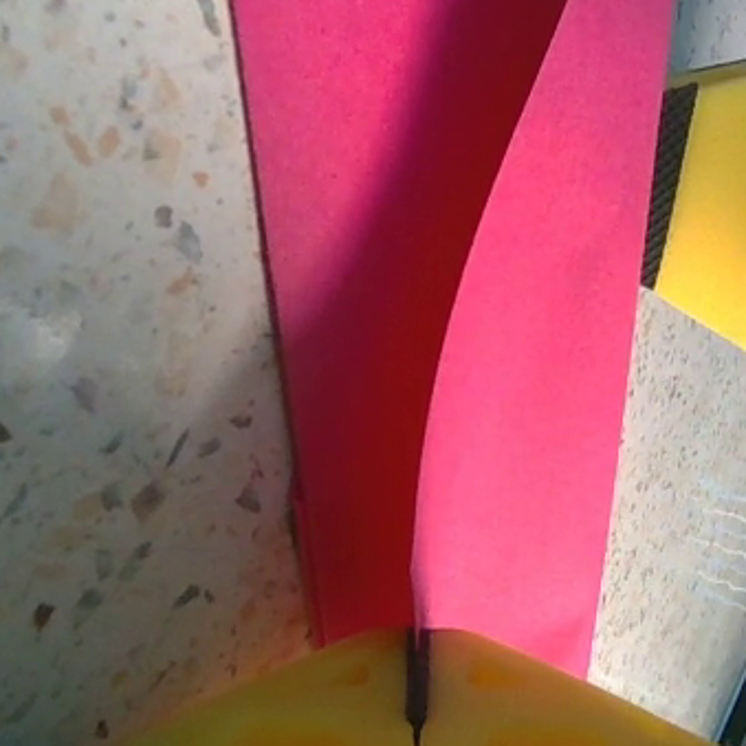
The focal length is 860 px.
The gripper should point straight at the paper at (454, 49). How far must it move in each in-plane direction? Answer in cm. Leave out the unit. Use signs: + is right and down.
[0.3, -6.2]

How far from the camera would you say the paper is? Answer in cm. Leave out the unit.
8.7

